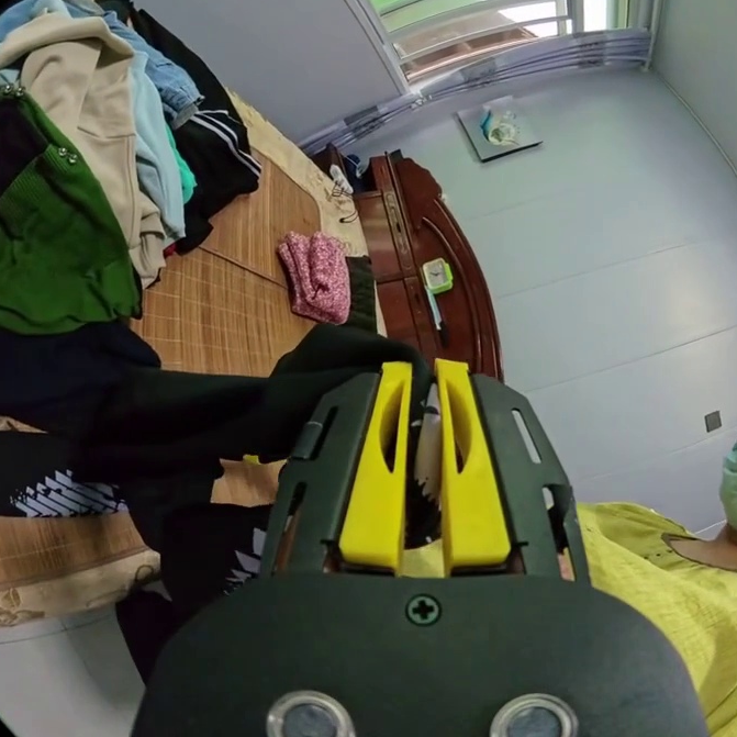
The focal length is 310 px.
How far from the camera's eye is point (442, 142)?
1916 millimetres

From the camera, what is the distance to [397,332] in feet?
5.018

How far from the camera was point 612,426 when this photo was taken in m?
1.286

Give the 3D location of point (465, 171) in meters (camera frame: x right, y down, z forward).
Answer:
(0.617, -1.370, 1.805)

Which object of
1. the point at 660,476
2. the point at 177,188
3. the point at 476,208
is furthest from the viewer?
the point at 476,208

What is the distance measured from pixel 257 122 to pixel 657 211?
2242mm

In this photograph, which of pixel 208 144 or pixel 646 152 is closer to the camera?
pixel 208 144

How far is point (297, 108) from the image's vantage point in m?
1.738

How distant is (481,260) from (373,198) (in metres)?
0.789

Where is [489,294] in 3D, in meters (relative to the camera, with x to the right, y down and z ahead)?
(0.642, -0.402, 1.546)

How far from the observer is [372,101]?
5.970 ft

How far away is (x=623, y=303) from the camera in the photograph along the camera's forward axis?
4.219 ft

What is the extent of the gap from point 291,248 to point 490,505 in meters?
1.069

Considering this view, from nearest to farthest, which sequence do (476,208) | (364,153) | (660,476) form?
(660,476), (476,208), (364,153)

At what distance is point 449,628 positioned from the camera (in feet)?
0.137

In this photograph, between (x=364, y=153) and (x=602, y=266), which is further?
(x=364, y=153)

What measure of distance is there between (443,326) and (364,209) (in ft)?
2.963

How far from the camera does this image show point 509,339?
62.26 inches

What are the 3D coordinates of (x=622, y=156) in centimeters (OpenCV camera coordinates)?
(161.7, -146.1, 128.6)

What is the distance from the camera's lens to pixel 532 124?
1.597 m

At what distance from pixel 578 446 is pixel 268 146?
2111 mm

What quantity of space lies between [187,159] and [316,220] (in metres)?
0.915

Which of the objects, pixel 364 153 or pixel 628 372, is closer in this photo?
pixel 628 372
